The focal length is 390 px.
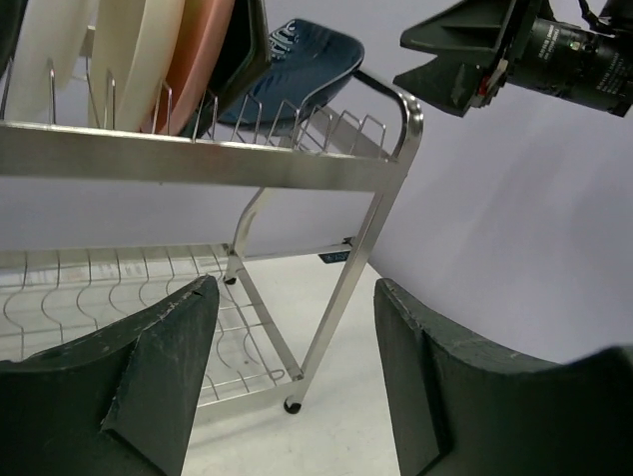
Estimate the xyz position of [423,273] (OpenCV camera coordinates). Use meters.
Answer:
(0.227, 0.075, 0.834)

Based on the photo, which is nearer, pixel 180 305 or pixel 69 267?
pixel 180 305

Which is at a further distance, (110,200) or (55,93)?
(110,200)

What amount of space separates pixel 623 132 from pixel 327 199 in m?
0.51

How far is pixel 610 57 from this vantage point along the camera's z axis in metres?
0.33

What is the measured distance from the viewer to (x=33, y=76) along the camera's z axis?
206 mm

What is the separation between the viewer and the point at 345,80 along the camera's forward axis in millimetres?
353

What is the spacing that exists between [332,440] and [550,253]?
0.45 metres

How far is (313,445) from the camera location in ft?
1.62

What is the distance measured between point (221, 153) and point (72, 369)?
20.4cm

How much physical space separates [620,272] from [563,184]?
0.15 meters

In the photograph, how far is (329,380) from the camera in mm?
589

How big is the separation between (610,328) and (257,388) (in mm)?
528

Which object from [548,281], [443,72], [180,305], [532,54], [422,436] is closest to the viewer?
[422,436]

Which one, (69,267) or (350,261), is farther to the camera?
(69,267)

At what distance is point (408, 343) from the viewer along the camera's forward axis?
98 millimetres

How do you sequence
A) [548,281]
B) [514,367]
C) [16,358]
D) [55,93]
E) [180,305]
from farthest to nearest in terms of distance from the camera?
[548,281]
[16,358]
[55,93]
[180,305]
[514,367]

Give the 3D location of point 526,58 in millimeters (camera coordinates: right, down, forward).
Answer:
(184, -157, 345)

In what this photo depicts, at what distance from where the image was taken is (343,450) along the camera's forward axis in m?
0.50

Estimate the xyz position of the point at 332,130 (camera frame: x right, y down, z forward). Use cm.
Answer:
(1.7, -11.1, 40.8)

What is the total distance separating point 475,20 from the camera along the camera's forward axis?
32.3cm

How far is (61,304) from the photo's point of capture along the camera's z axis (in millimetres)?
541

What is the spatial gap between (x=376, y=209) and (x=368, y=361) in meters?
0.36
